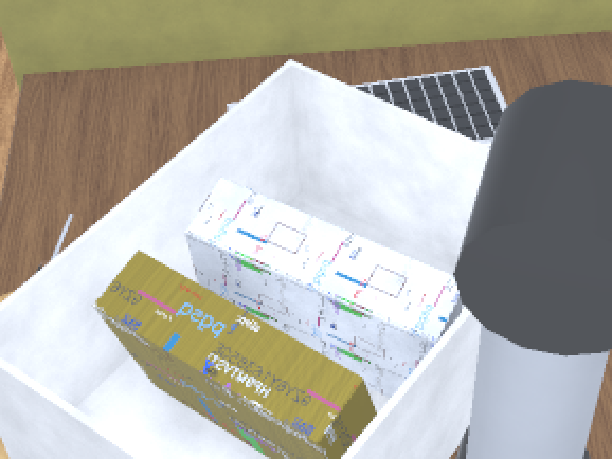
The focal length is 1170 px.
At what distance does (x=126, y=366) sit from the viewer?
1.063 metres

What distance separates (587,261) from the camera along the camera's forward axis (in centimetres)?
51.5

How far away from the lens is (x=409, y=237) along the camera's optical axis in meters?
1.136

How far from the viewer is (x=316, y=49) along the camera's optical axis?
4.485ft

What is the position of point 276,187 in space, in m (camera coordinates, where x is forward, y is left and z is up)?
(1.157, 0.029, 0.042)

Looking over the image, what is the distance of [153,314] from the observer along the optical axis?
35.61 inches

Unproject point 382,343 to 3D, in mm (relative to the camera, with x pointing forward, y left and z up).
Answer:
(925, -60, -90)

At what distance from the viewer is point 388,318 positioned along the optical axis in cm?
88.5

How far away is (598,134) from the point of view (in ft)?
1.779

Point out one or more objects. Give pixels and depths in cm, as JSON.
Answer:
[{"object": "box", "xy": [236, 369], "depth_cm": 86.5}]

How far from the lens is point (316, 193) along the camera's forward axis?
3.901 feet
